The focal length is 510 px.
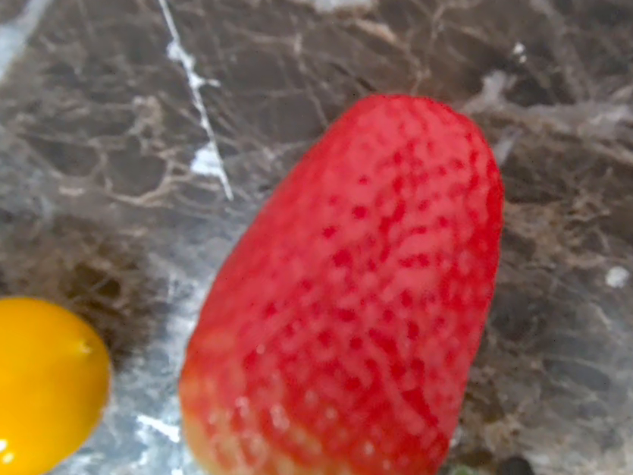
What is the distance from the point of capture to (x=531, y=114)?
0.254 feet

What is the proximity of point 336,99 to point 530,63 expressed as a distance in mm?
32

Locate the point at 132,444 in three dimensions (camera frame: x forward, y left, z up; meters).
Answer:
(0.115, 0.033, -0.037)

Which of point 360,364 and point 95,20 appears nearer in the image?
point 360,364

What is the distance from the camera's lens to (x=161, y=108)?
9.2cm

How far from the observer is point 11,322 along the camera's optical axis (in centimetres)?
9.3

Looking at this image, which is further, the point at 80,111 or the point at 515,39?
the point at 80,111

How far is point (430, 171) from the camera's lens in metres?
0.07

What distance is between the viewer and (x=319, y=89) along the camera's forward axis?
8.5cm

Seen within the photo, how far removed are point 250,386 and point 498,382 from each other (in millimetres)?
50

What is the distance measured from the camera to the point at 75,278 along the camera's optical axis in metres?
0.10

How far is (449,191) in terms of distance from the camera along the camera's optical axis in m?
0.07

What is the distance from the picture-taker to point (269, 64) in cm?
8.5

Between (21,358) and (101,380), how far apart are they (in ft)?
0.04

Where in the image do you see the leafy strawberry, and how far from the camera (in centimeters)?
(346,315), 6.6 centimeters

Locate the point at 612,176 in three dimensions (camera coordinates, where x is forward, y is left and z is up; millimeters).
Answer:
(77, -50, 10)
